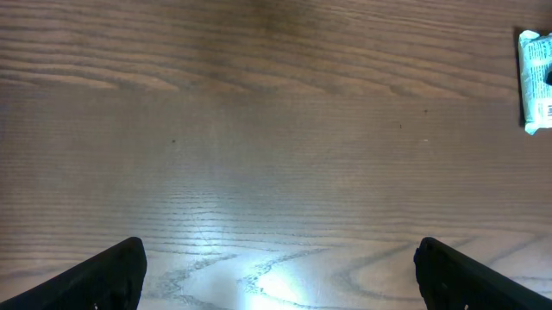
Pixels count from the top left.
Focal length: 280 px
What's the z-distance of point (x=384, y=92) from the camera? Roughly 33.2 cm.
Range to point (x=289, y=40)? Roughly 31.2 cm.
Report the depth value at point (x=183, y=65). Roughly 29.7 cm.
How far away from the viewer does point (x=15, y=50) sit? Roughly 27.3 cm.
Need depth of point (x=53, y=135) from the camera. Roughly 28.2 cm.
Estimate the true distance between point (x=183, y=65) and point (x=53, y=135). Roughly 14.9 cm.
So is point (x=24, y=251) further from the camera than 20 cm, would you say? Yes.
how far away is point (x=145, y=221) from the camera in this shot Roughly 30.0 cm.
